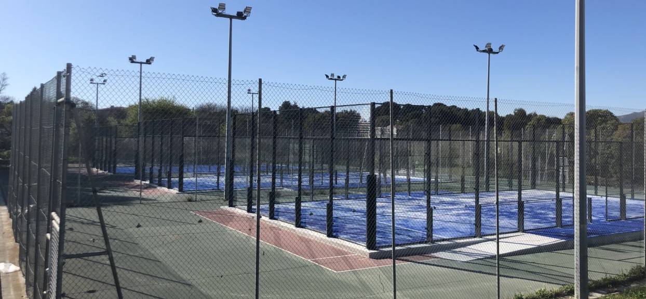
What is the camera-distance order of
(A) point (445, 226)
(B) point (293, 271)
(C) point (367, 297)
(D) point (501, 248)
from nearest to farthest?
1. (C) point (367, 297)
2. (B) point (293, 271)
3. (D) point (501, 248)
4. (A) point (445, 226)

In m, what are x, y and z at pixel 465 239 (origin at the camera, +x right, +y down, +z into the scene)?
(3.14, 1.99, 10.42)

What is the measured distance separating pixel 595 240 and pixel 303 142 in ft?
36.5

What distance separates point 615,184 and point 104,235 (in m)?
21.8

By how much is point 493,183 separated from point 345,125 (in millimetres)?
15812

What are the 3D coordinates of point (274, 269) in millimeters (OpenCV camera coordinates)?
(-843, 2073, 8172)

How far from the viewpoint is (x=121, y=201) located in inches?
667

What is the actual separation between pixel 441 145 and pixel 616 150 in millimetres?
7060

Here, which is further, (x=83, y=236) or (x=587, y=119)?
(x=587, y=119)

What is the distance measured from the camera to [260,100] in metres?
4.83

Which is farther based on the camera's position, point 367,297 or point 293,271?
point 293,271

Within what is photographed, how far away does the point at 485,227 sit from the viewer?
12.4 m

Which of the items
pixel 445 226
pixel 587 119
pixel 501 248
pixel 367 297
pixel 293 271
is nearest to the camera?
pixel 367 297

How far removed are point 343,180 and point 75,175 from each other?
15.1 m

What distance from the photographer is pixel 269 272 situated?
7.95 metres

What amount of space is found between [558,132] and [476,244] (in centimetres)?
1658

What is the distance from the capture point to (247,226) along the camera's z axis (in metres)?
12.4

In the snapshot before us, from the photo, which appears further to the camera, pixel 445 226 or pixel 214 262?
pixel 445 226

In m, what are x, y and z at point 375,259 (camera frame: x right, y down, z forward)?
(1.00, 2.09, 8.97)

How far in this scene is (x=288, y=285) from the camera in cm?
722

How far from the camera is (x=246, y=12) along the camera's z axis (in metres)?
20.1

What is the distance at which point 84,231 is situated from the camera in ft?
36.4

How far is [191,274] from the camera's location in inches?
303
